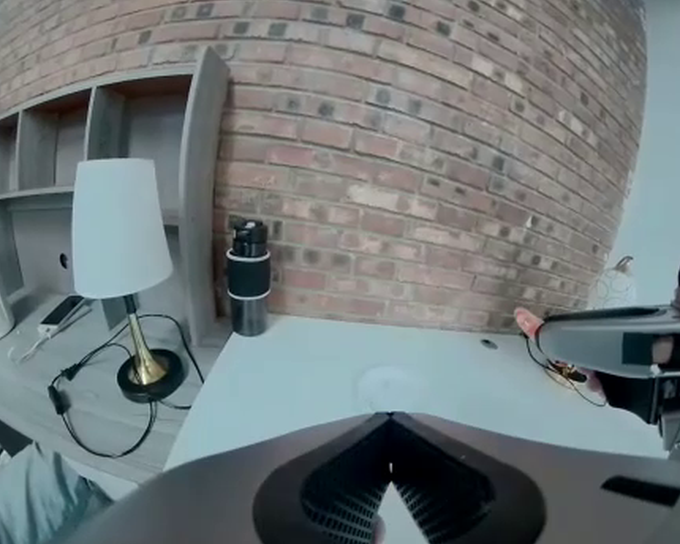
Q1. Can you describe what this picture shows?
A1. A wide-angle view past a dark gripper shows a white table against a brick wall, with a dark bottle, a white-shaded lamp on a grey desk with shelves, and another gripper-like device on the right.

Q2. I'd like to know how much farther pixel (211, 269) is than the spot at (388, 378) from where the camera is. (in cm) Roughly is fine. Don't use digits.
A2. twelve centimetres

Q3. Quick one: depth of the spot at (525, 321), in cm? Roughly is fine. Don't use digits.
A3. fourteen centimetres

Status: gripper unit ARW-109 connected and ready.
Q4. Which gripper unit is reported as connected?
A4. ARW-109

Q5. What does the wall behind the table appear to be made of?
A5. Brick

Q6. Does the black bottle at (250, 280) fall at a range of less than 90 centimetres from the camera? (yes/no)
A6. yes

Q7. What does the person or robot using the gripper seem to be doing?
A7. Handling something on a white tabletop

